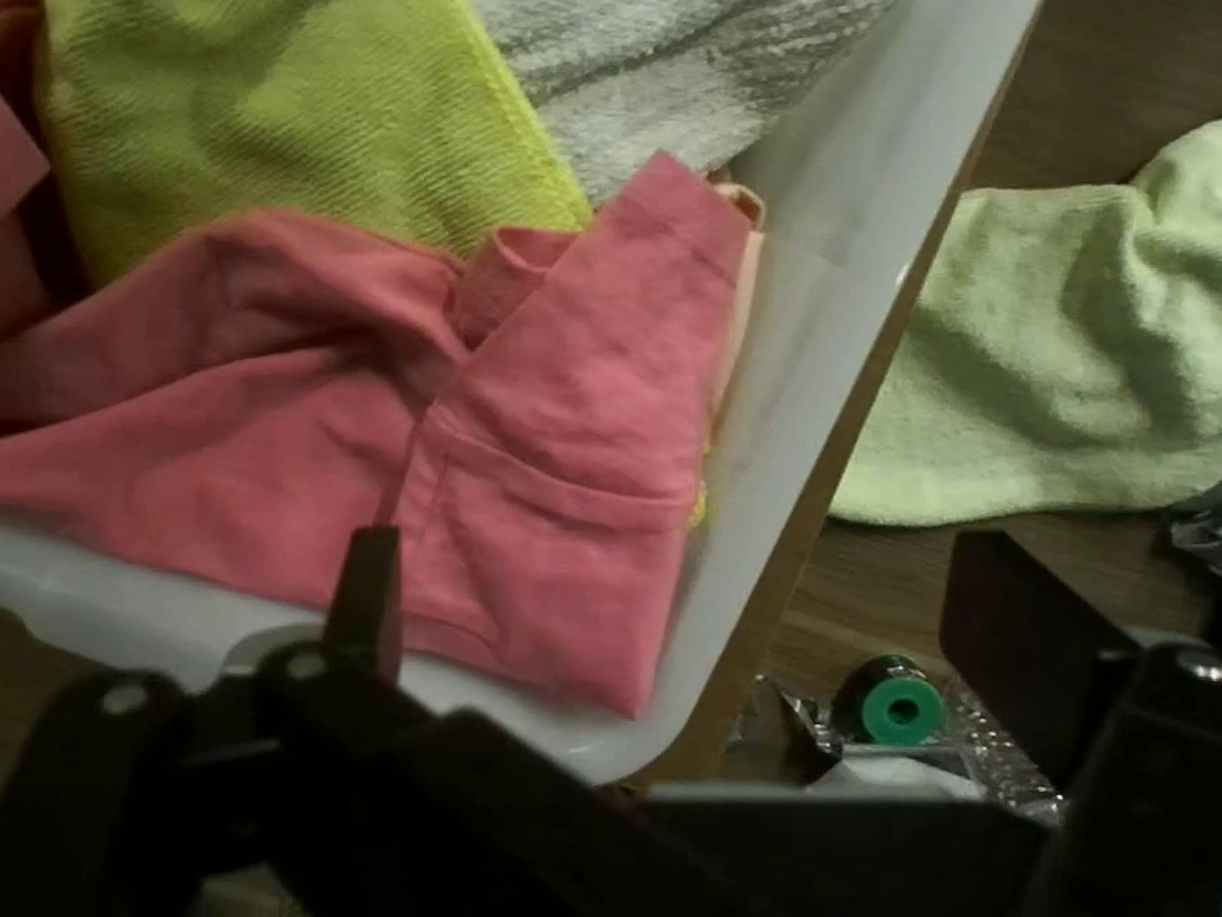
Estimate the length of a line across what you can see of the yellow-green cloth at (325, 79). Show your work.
Real span ≈ 11.5 cm
Edge pixels: (38, 104), (505, 64)
Span in the image = √((505 - 38)² + (104 - 64)²) = 469 px
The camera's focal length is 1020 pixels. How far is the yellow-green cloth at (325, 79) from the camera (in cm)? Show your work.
Distance from the camera = focal length × real span / span in the image = 1020 × 11.5 / 469 = 25.0 cm
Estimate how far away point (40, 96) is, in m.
0.253
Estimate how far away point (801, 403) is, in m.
0.237
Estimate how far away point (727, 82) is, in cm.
26.2
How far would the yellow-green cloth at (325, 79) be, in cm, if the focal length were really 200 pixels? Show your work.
Distance from the camera = focal length × real span / span in the image = 200 × 11.5 / 469 = 4.9 cm
